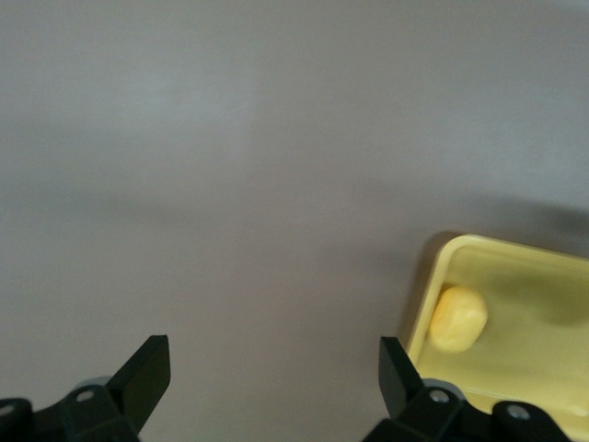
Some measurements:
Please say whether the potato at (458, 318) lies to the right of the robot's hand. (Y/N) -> Y
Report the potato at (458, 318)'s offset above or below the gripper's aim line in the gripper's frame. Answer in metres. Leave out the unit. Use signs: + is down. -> 0.081
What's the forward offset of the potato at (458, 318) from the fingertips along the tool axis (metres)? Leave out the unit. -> 0.280
